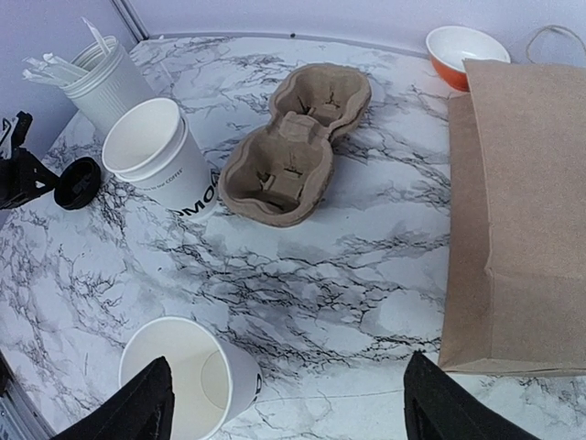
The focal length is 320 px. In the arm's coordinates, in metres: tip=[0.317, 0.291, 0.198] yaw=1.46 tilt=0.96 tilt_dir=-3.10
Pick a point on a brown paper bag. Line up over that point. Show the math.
Brown paper bag: at (515, 321)
Where the gripper would land: (332, 373)
Offset right in the image ≈ 0.117 m
Offset up in the image ≈ 0.014 m
Image right, in the arm's axes = (cos(yaw), sin(yaw)) = (cos(1.46), sin(1.46)) = (0.111, 0.994)
Image up, in the arm's axes = (-sin(yaw), cos(yaw)) = (-0.994, 0.111)
Move = offset right × image right + offset up × image up = 0.117 × (0.111, 0.994) + 0.014 × (-0.994, 0.111) = (-0.001, 0.118) m
Target = tip + move = (0.317, 0.291) + (-0.001, 0.118) = (0.316, 0.409) m
Length of the move = √((-0.001)² + 0.118²) = 0.118 m
Lined up already (within 0.02 m)? 0.118 ≥ 0.02, so no
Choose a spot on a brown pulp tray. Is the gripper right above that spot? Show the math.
Brown pulp tray: at (276, 176)
Where the gripper would land: (332, 373)
Offset right in the image ≈ -0.048 m
Offset up in the image ≈ 0.205 m
Image right, in the arm's axes = (cos(yaw), sin(yaw)) = (cos(1.46), sin(1.46)) = (0.111, 0.994)
Image up, in the arm's axes = (-sin(yaw), cos(yaw)) = (-0.994, 0.111)
Move = offset right × image right + offset up × image up = -0.048 × (0.111, 0.994) + 0.205 × (-0.994, 0.111) = (-0.209, -0.025) m
Target = tip + move = (0.317, 0.291) + (-0.209, -0.025) = (0.108, 0.266) m
Length of the move = √((-0.209)² + (-0.025)²) = 0.210 m
Lined up (within 0.02 m)? 0.210 ≥ 0.02, so no
